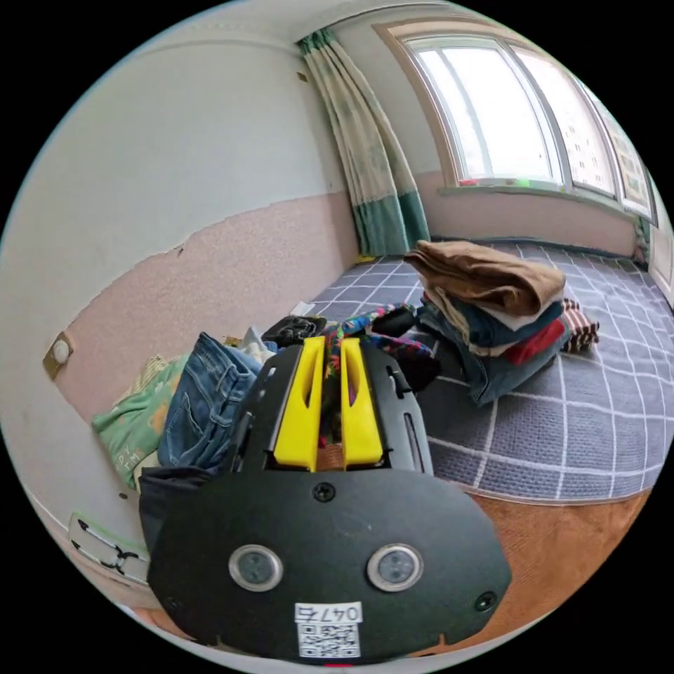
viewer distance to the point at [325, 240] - 116.4 cm
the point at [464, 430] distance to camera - 35.9 cm
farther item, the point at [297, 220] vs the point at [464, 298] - the point at [297, 220]
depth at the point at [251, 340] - 42.7 cm
